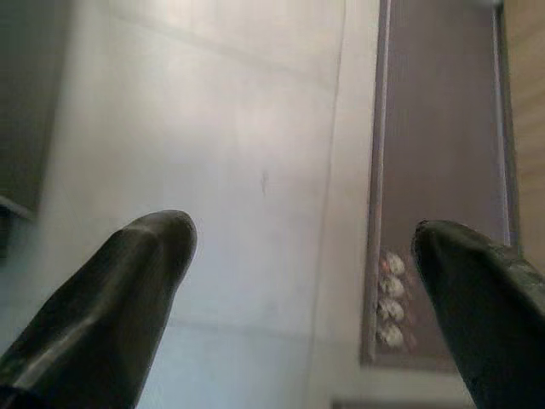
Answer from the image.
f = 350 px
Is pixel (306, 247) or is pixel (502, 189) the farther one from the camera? pixel (502, 189)
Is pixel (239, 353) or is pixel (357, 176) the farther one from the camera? pixel (357, 176)
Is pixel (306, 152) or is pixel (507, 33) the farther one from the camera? pixel (507, 33)
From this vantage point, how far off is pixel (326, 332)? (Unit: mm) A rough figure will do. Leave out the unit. 745
